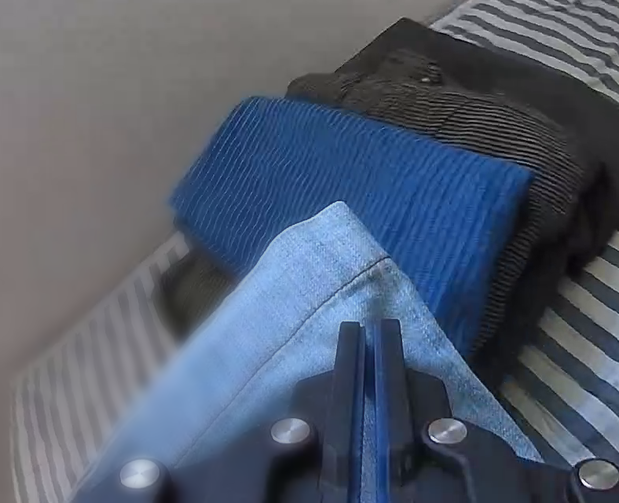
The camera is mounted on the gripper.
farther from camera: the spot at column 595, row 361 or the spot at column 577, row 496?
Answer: The spot at column 595, row 361.
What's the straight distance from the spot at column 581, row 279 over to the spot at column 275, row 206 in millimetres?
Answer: 185 mm.
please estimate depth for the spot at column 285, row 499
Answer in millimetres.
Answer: 70 mm.
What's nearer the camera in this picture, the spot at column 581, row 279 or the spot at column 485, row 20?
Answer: The spot at column 581, row 279.
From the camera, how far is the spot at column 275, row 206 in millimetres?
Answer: 281 mm.
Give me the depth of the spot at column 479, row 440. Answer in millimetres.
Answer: 74 mm.
